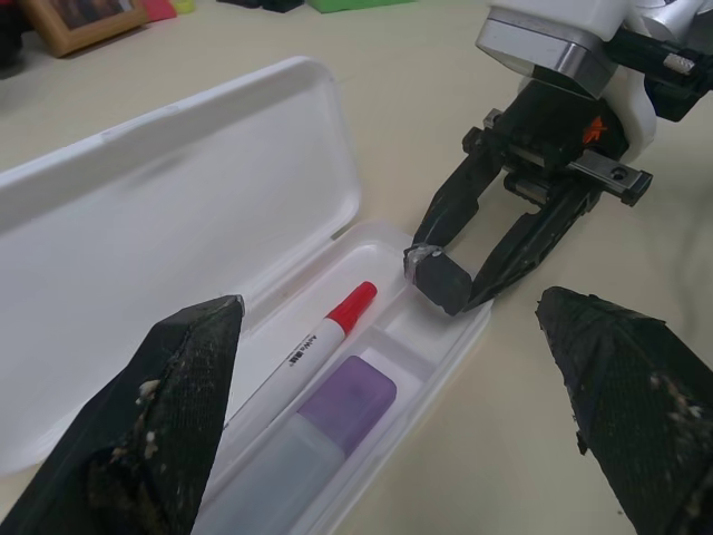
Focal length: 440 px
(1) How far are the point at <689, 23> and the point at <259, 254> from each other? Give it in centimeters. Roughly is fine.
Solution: Just about 20 cm.
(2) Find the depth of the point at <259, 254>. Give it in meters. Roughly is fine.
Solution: I'd estimate 0.22 m.
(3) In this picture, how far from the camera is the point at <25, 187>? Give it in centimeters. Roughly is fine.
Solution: Estimated at 13 cm.
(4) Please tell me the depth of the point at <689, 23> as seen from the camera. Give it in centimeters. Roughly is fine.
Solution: That's 17 cm.
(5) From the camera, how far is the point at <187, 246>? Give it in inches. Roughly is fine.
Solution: It's about 7 in away.
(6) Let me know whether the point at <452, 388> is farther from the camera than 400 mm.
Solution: No.
